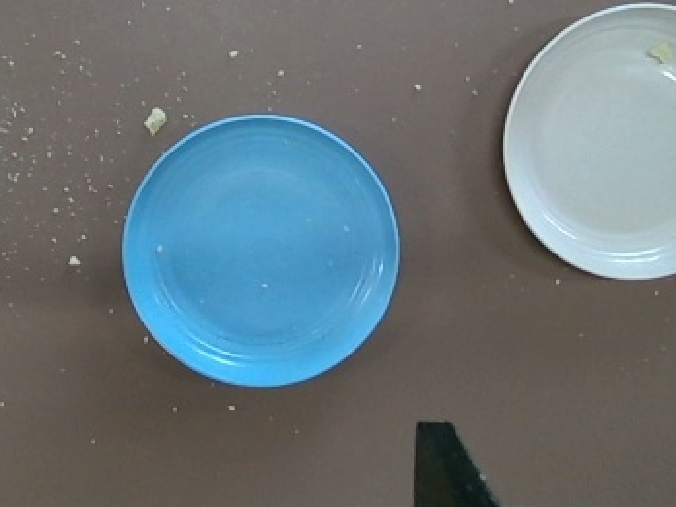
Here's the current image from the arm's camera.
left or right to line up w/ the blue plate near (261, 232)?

Right.

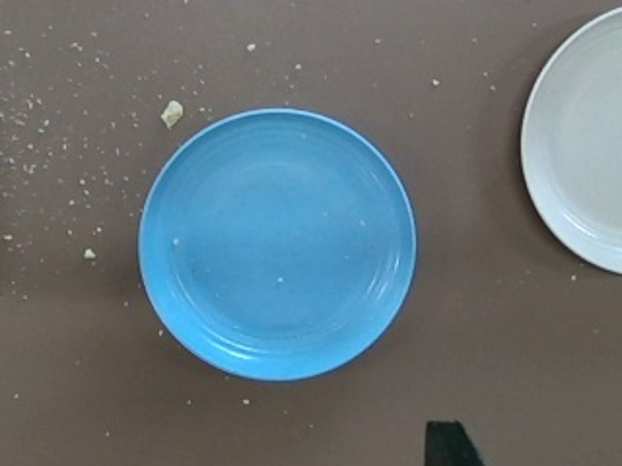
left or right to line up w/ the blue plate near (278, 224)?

Right.

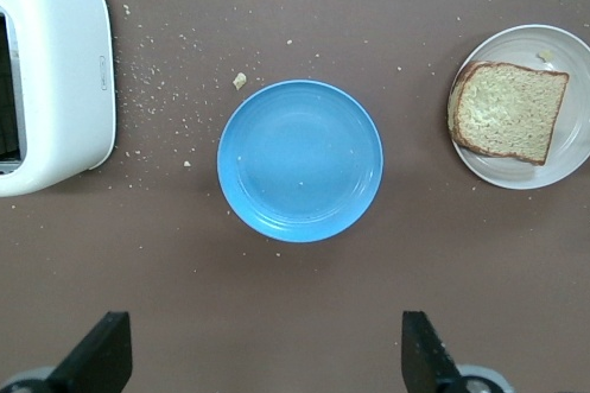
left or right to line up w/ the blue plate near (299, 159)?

Right.

